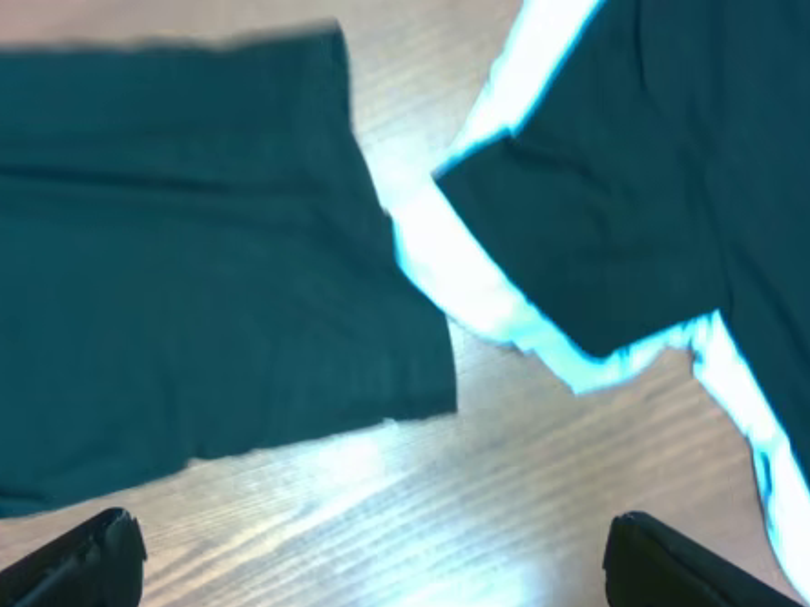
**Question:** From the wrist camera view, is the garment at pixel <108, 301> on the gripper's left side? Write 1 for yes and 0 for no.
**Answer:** 1

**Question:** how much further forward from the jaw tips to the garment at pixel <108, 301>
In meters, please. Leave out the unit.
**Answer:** 0.298

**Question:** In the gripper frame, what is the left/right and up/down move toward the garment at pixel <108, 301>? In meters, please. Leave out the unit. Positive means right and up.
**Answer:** [-0.181, -0.080]

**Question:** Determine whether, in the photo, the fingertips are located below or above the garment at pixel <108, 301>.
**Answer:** below

